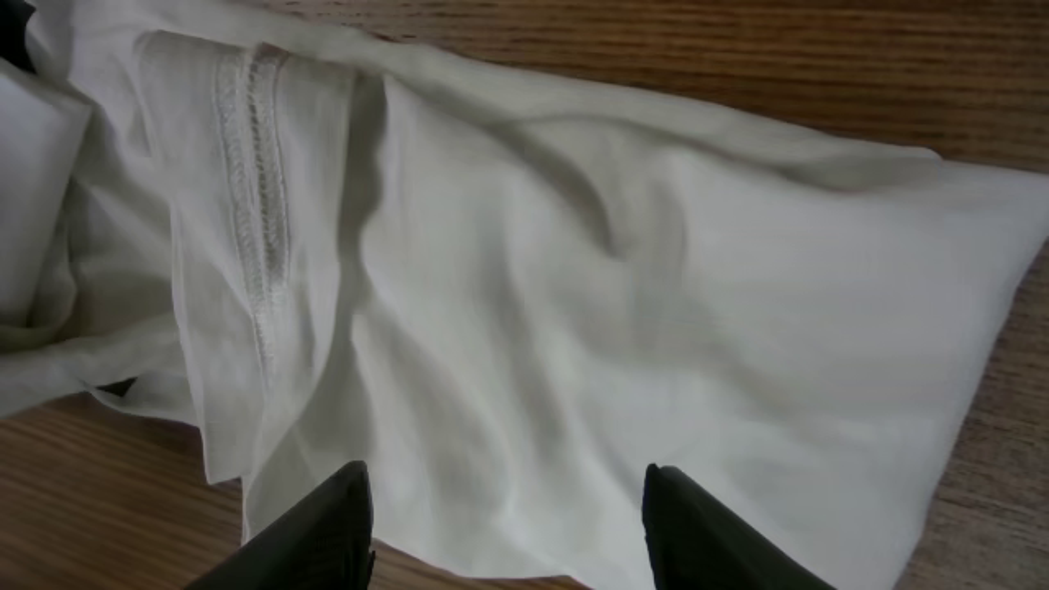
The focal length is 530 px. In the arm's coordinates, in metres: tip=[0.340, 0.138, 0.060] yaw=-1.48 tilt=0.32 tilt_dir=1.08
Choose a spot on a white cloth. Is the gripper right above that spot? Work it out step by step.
White cloth: at (536, 281)
Where the gripper would land: (576, 364)
Error right in the image ≈ -0.012 m
Error up in the image ≈ 0.024 m
Image right, in the arm's axes = (cos(yaw), sin(yaw)) = (cos(-1.48), sin(-1.48)) = (0.091, -0.996)
Image up, in the arm's axes = (-sin(yaw), cos(yaw)) = (0.996, 0.091)
Move = error right · image right + error up · image up = -0.012 · (0.091, -0.996) + 0.024 · (0.996, 0.091) = (0.023, 0.014) m
New position = tip + move = (0.340, 0.138) + (0.023, 0.014) = (0.363, 0.152) m
Length of the move = √(0.023² + 0.014²) = 0.027 m
Lined up (within 0.02 m)? 0.027 ≥ 0.02, so no
